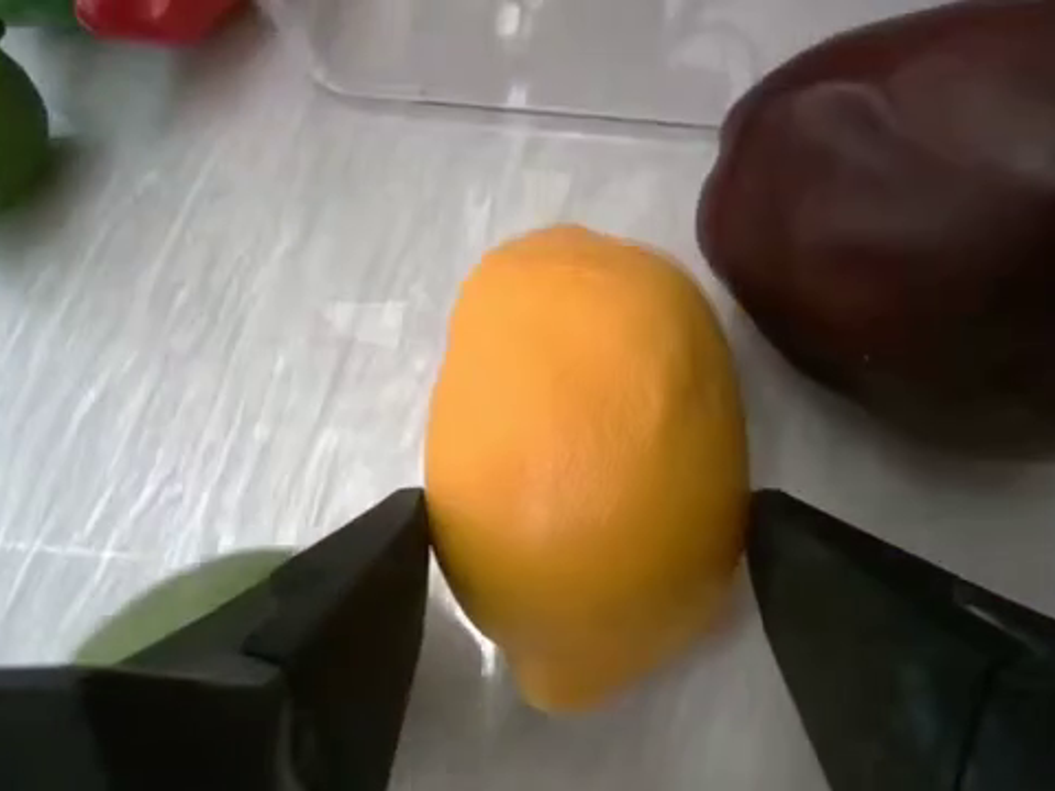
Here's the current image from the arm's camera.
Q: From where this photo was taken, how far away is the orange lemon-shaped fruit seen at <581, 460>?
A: 9.3 centimeters from the camera.
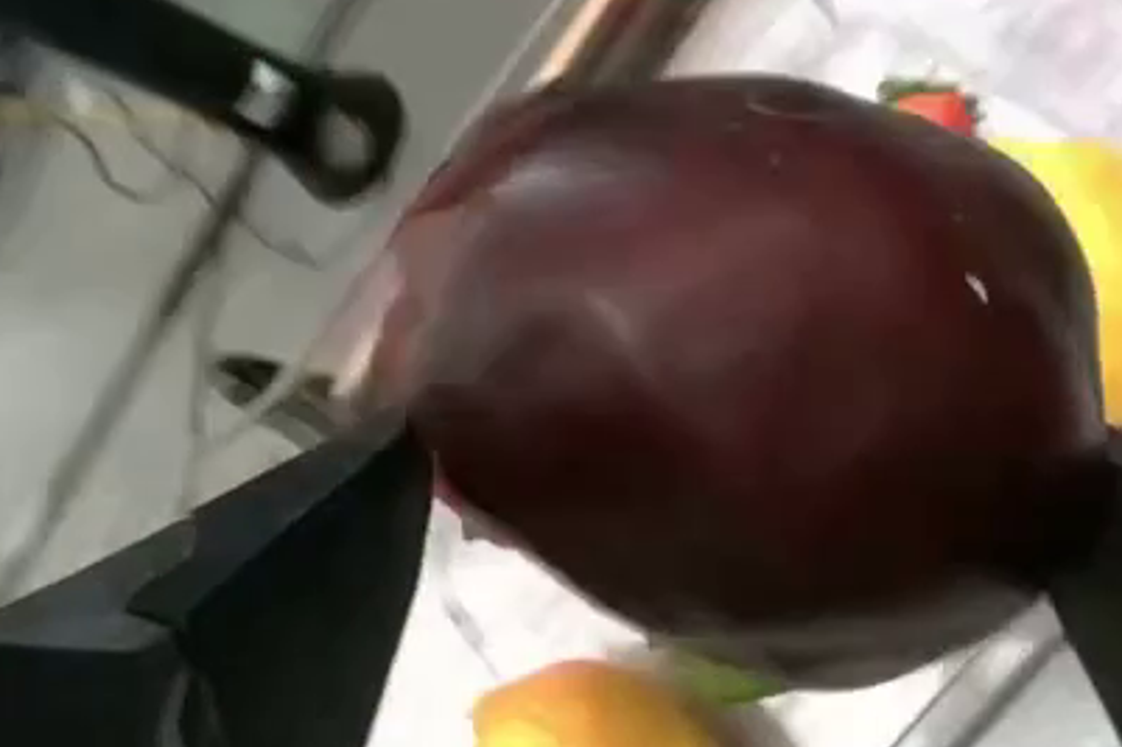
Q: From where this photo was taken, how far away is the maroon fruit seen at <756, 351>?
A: 7.7 centimeters from the camera.
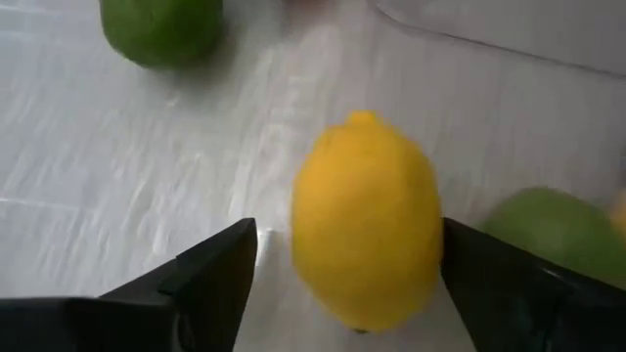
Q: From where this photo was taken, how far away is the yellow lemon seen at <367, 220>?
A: 8.3 centimeters from the camera.
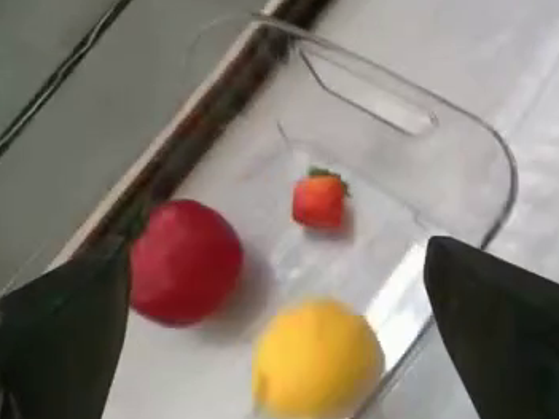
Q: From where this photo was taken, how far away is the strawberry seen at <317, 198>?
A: 30.7 centimeters from the camera.
